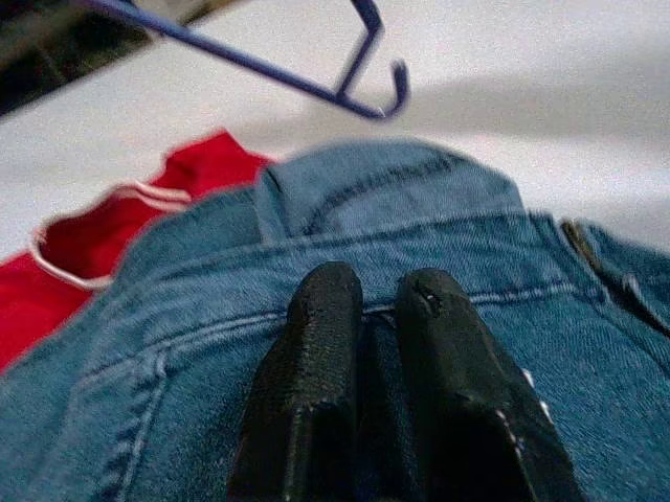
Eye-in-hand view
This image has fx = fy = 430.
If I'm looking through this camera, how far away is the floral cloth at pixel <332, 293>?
I can't tell, because I don't see any floral cloth.
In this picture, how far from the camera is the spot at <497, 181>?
5.7 inches
